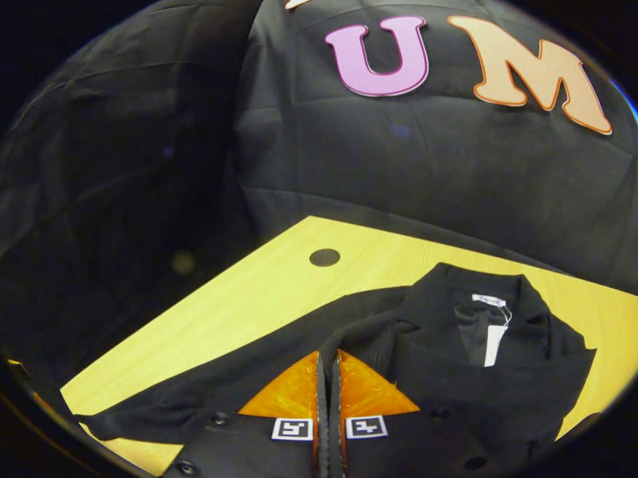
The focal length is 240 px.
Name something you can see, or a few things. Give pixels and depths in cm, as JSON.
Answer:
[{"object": "white neck tag", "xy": [495, 337], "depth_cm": 19.2}]

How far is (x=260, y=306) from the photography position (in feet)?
0.918

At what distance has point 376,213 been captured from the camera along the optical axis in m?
0.669

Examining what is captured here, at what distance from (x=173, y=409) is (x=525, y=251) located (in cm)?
68.5

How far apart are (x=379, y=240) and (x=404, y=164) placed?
0.271m

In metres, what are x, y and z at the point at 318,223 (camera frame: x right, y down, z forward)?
(0.000, -0.038, 0.509)

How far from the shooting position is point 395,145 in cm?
54.3

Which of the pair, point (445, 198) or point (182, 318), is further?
point (445, 198)

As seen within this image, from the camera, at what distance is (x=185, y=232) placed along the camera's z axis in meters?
0.758

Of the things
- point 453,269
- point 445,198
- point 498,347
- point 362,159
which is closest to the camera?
point 498,347

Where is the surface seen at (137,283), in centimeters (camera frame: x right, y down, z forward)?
(-59.2, 14.0, 61.2)

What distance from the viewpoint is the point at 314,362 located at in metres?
0.116

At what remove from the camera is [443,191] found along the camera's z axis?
0.514 metres

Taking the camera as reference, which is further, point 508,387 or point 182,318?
point 182,318

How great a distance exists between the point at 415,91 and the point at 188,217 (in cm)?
80.9

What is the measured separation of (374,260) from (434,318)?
5.93 inches

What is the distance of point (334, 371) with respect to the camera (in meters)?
0.105

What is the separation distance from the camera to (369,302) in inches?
10.49
